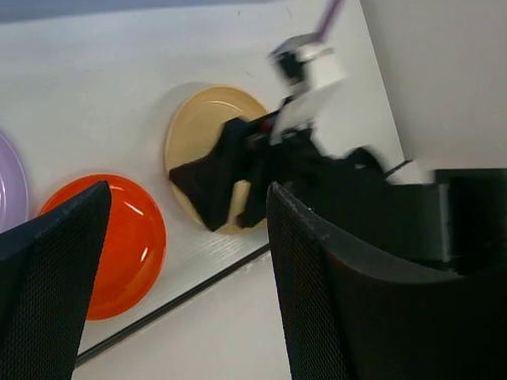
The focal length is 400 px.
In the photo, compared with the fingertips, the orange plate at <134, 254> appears lower.
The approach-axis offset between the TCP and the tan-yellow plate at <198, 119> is 27.8 cm.
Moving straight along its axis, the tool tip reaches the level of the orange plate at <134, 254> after 10.3 cm.
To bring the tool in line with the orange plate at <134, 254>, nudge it left.
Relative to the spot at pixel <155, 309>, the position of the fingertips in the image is higher.
